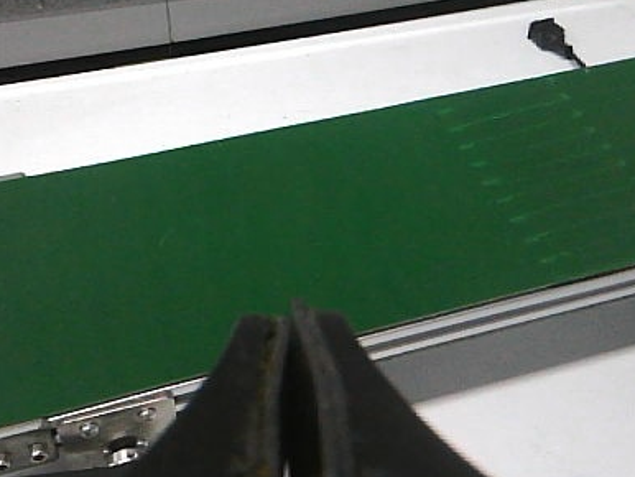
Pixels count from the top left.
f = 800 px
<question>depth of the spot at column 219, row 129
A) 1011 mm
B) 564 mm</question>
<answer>B)</answer>
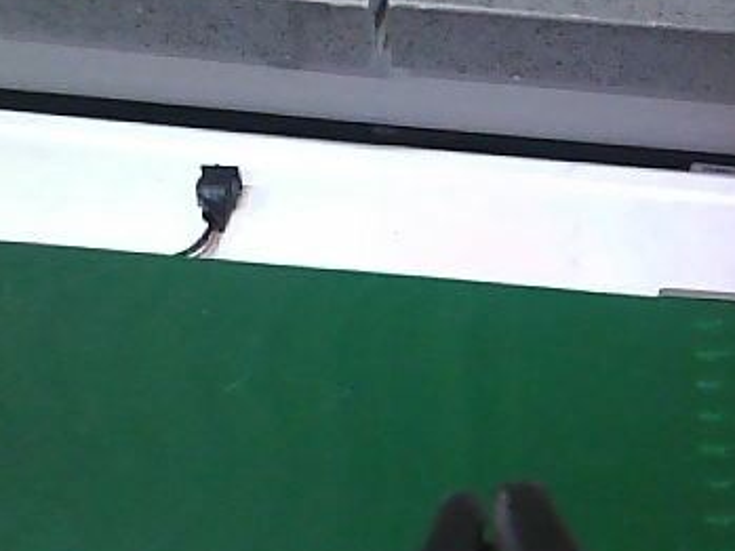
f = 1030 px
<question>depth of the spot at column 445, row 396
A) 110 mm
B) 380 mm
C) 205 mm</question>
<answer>B)</answer>
